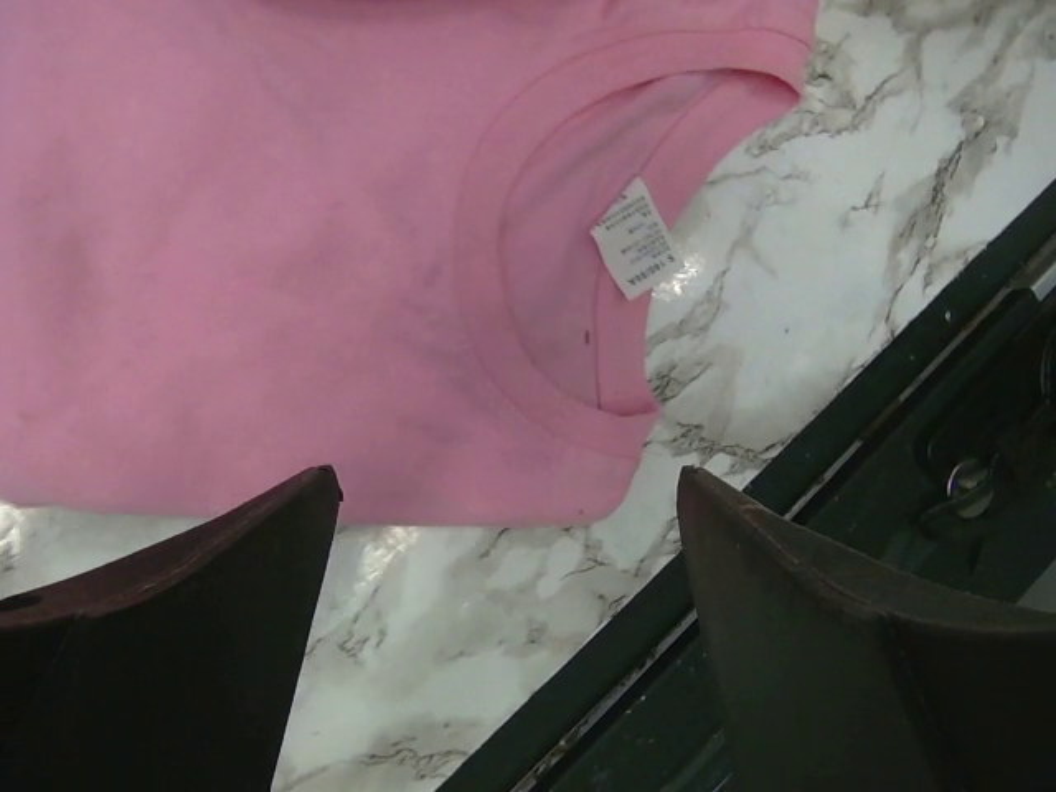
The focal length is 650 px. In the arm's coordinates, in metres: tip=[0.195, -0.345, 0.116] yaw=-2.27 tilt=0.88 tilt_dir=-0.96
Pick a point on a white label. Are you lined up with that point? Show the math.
White label: pixel (632, 238)
Where the gripper would land, going straight down: (436, 444)
Gap right in the image ≈ 0.080 m
Gap up in the image ≈ 0.083 m
Image right, in the arm's axes = (cos(yaw), sin(yaw)) = (cos(-2.27), sin(-2.27)) = (-0.644, -0.765)
Image up, in the arm's axes = (-sin(yaw), cos(yaw)) = (0.765, -0.644)
Move = gap right × image right + gap up × image up = 0.080 × (-0.644, -0.765) + 0.083 × (0.765, -0.644) = (0.012, -0.115) m
Target = tip + move = (0.195, -0.345) + (0.012, -0.115) = (0.207, -0.460) m
Distance to move = √(0.012² + (-0.115)²) = 0.116 m
Lined up (within 0.02 m)? 0.116 ≥ 0.02, so no
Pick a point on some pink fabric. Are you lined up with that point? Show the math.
Pink fabric: pixel (294, 221)
Where the gripper would land, going straight down: (436, 444)
Gap right in the image ≈ -0.051 m
Gap up in the image ≈ 0.080 m
Image right, in the arm's axes = (cos(yaw), sin(yaw)) = (cos(-2.27), sin(-2.27)) = (-0.644, -0.765)
Image up, in the arm's axes = (-sin(yaw), cos(yaw)) = (0.765, -0.644)
Move = gap right × image right + gap up × image up = -0.051 × (-0.644, -0.765) + 0.080 × (0.765, -0.644) = (0.094, -0.013) m
Target = tip + move = (0.195, -0.345) + (0.094, -0.013) = (0.289, -0.358) m
Distance to move = √(0.094² + (-0.013)²) = 0.095 m
Lined up (within 0.02 m)? 0.095 ≥ 0.02, so no
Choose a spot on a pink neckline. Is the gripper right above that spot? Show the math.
Pink neckline: pixel (621, 58)
Where the gripper would land, going straight down: (436, 444)
Gap right in the image ≈ 0.074 m
Gap up in the image ≈ 0.153 m
Image right, in the arm's axes = (cos(yaw), sin(yaw)) = (cos(-2.27), sin(-2.27)) = (-0.644, -0.765)
Image up, in the arm's axes = (-sin(yaw), cos(yaw)) = (0.765, -0.644)
Move = gap right × image right + gap up × image up = 0.074 × (-0.644, -0.765) + 0.153 × (0.765, -0.644) = (0.069, -0.155) m
Target = tip + move = (0.195, -0.345) + (0.069, -0.155) = (0.264, -0.500) m
Distance to move = √(0.069² + (-0.155)²) = 0.170 m
Lined up (within 0.02 m)? 0.170 ≥ 0.02, so no
